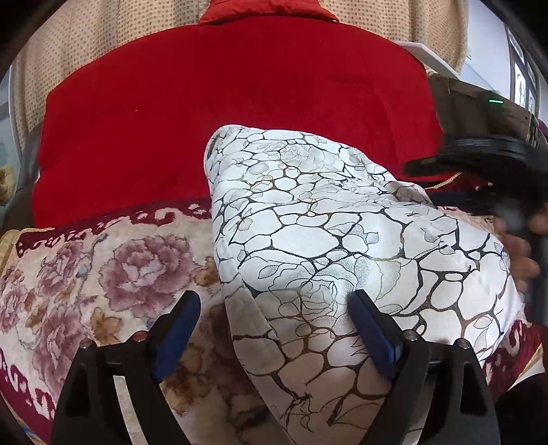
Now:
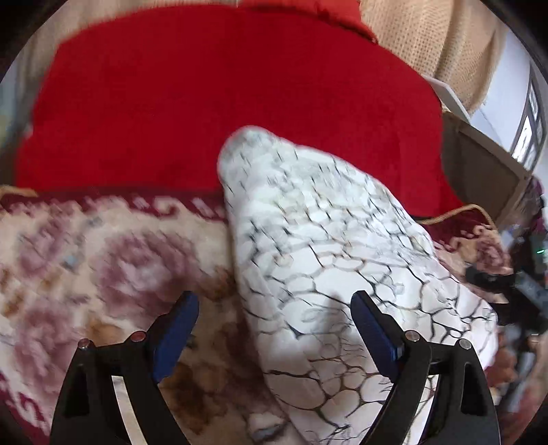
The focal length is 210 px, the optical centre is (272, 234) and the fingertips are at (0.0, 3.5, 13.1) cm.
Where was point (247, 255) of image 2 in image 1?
[219, 230]
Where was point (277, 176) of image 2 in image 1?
[244, 157]
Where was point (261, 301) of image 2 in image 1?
[224, 266]
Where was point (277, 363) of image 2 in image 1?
[238, 327]
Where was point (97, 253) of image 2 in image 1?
[103, 261]
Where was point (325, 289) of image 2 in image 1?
[284, 246]
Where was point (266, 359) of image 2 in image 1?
[231, 326]
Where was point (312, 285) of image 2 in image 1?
[270, 242]
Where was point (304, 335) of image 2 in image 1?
[261, 292]
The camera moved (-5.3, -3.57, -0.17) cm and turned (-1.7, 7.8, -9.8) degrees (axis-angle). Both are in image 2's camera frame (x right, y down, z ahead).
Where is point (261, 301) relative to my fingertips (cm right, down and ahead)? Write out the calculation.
Same point in image 1: (224, 266)
Lens distortion: small
Corrected for the turn = (224, 266) rotated by (1.7, -7.8, 9.8) degrees = (189, 249)
Shift in x = 189 - 261 = -72 px
Pixels from centre = 189 - 272 = -83 px
Depth = (focal length × move right - pixels from centre × move ahead) / shift = (210 × (-5.3) - (-83) × (-0.17)) / (-72) = (-1113 - 14.11) / (-72) = -1127.11 / (-72) = 15.7 cm
Right of the camera ≈ -0.9 cm
Down from the camera ≈ 5.2 cm
From the fingertips = (right, down, depth) - fingertips = (-0.9, 5.2, 15.7) - (0.0, 3.5, 13.1) = (-0.9, 1.7, 2.6) cm
If I closed now, would that point be between the fingertips? no
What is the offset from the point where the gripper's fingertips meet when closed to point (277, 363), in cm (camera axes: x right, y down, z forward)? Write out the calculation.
Same point in image 1: (238, 327)
Lens distortion: large, but it has little effect on this depth
Corrected for the turn = (238, 327) rotated by (1.7, -7.8, 9.8) degrees = (193, 313)
Shift in x = 193 - 277 = -84 px
Pixels from centre = 193 - 272 = -79 px
Depth = (focal length × move right - pixels from centre × move ahead) / shift = (210 × (-5.3) - (-79) × (-0.17)) / (-84) = (-1113 - 13.43) / (-84) = -1126.43 / (-84) = 13.4 cm
Right of the camera ≈ 0.4 cm
Down from the camera ≈ 9.6 cm
From the fingertips = (right, down, depth) - fingertips = (0.4, 9.6, 13.4) - (0.0, 3.5, 13.1) = (0.4, 6.1, 0.3) cm
If I closed now, would that point be between the fingertips? no
